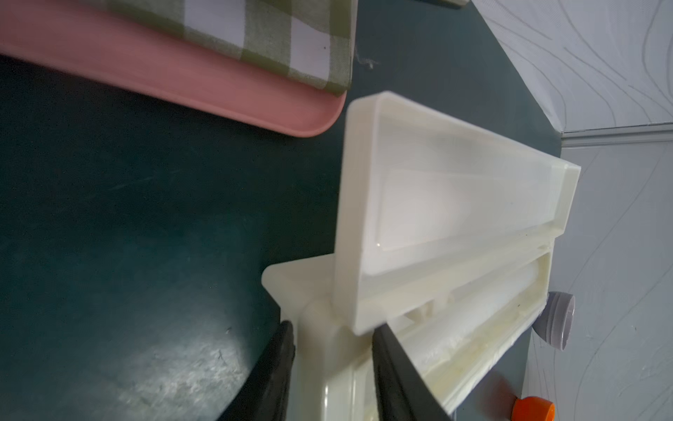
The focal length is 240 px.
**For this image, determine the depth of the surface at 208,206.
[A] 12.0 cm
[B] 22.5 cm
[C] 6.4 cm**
A

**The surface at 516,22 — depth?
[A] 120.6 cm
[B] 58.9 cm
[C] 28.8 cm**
C

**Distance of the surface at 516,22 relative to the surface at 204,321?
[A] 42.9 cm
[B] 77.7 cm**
A

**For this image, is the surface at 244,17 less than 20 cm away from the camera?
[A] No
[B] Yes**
B

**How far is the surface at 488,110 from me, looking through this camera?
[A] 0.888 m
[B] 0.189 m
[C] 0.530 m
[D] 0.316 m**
D

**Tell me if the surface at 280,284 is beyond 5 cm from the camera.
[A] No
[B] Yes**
B

